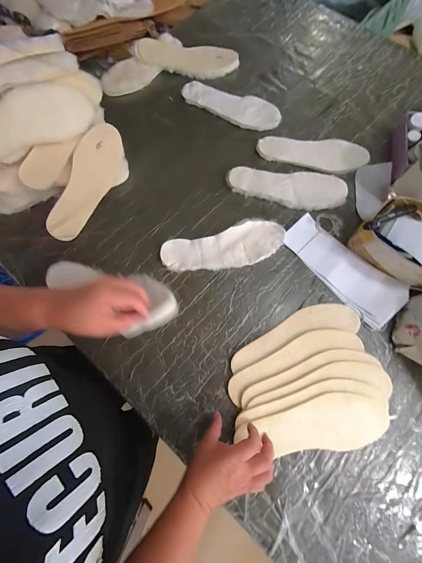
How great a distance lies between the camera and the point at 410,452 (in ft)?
1.454

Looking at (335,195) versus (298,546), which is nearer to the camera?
(298,546)

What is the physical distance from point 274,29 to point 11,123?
80.6 centimetres

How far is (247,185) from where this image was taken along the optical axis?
1.908 feet

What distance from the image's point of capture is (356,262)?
53.7cm

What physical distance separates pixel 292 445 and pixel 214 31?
1.116 m

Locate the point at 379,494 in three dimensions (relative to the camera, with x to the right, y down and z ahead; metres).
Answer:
(0.281, 0.356, 0.426)

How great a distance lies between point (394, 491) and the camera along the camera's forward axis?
428 millimetres

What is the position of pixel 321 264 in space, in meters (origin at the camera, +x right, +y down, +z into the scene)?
(0.243, -0.038, 0.540)

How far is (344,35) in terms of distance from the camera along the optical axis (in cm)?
72.6

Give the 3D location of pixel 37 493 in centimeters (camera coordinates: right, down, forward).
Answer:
(-13.7, 16.7, 19.7)

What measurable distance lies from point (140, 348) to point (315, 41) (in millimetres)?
1004

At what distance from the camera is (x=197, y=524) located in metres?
0.330

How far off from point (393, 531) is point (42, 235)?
2.792ft

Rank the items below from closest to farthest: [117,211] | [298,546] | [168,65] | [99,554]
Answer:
[99,554] < [298,546] < [117,211] < [168,65]

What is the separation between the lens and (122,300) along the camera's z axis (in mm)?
315

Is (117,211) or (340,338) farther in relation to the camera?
(117,211)

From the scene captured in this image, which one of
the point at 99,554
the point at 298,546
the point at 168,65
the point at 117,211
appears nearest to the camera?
the point at 99,554

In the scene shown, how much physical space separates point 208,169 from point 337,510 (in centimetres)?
72.5

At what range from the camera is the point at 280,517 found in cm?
41.0

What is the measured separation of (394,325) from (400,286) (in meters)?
0.080

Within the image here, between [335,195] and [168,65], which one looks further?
[168,65]

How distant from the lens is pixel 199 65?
66.8 centimetres
